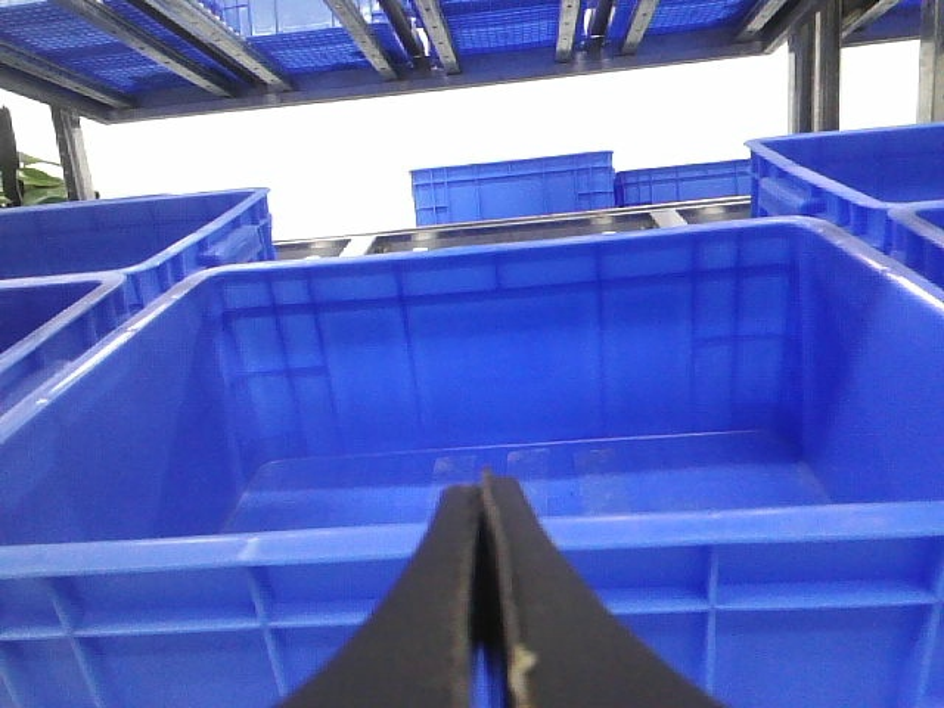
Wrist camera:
(1) How far is the empty blue box seen at 516,539 displaced sideways from the gripper fingers (millimetres)?
Solution: 3 mm right
